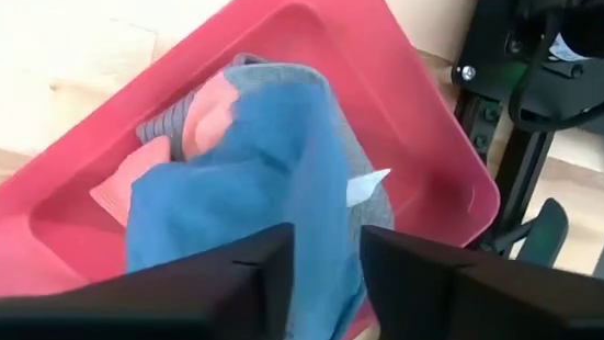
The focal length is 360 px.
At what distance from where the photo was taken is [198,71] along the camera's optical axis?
0.228 m

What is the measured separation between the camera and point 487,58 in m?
0.245

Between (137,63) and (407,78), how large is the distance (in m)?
0.166

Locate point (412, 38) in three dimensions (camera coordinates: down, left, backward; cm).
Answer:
(-9.2, -7.8, -25.4)

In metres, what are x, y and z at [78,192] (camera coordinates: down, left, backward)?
(0.015, 0.145, -0.225)

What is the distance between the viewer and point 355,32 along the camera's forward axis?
0.751ft

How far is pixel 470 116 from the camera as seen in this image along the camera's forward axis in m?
0.255

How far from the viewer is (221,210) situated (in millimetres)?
136

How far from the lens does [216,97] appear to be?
180 millimetres

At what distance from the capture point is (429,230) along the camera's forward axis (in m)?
0.251

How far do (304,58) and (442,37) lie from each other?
102mm

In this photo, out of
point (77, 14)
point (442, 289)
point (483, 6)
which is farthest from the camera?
point (483, 6)

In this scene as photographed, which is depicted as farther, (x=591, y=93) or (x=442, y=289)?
(x=591, y=93)

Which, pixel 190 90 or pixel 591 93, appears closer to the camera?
pixel 190 90

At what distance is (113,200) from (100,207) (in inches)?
1.43

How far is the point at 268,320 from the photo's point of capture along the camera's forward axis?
0.227 feet

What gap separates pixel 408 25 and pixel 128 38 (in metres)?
0.185
